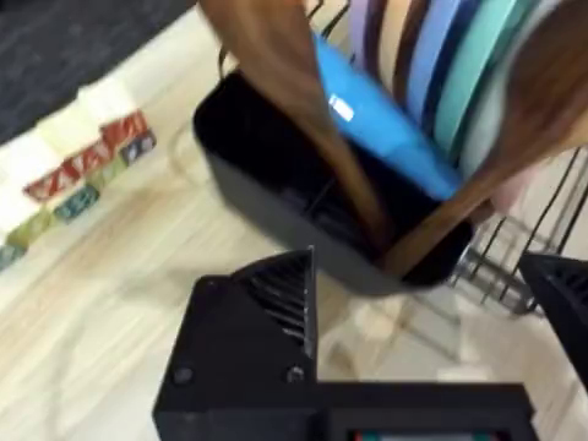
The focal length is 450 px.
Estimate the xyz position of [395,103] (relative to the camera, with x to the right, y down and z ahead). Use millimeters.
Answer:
(69, -80, 302)

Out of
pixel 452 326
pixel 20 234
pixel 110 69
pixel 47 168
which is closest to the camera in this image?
pixel 47 168

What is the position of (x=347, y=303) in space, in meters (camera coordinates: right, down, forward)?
(0.041, 0.063, 0.337)

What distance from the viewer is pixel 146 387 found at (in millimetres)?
306

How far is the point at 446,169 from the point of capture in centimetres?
29.1

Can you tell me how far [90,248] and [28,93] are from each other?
1.220 meters

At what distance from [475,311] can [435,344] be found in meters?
0.044

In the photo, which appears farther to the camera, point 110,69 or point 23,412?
point 110,69

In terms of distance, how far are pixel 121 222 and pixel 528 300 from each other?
32.5 cm

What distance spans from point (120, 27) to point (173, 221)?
130.9cm

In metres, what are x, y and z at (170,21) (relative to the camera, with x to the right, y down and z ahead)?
(-0.387, -0.630, 1.446)

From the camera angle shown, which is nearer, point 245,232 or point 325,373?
point 325,373

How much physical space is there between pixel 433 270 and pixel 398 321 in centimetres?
10.9

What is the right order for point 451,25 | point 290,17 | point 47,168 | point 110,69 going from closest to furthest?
point 290,17, point 451,25, point 47,168, point 110,69

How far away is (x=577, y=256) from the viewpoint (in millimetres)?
369

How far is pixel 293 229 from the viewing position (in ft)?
0.830

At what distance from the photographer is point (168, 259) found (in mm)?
334

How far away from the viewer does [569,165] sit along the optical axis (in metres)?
0.399

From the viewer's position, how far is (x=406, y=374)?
12.81 inches

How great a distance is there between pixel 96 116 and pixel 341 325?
222mm

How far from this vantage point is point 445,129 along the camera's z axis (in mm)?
282

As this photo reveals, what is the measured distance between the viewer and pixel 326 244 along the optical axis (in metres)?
0.231

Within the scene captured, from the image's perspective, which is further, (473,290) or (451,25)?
(473,290)
